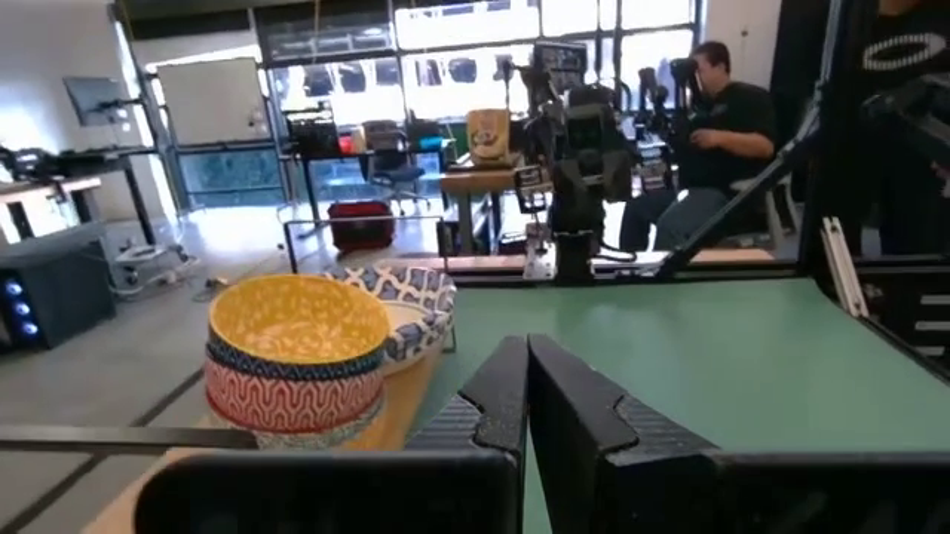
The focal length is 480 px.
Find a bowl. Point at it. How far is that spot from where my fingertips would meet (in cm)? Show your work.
Where the fingertips would meet: pixel (524, 355), depth ~ 11.0 cm
Bowl: pixel (299, 327), depth ~ 39.7 cm
Ahead = object depth - fingertip depth = 39.7 - 11.0 = 28.7 cm
Right of the fingertips ~ -16.0 cm
Down from the fingertips ~ 2.7 cm
Straight-line distance = sqrt(ahead**2 + right**2 + down**2) = sqrt(28.7**2 + (-16.0)**2 + 2.7**2) = 33.0 cm
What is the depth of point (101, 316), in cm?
289.9
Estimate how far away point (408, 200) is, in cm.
383.8
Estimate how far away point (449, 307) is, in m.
0.49
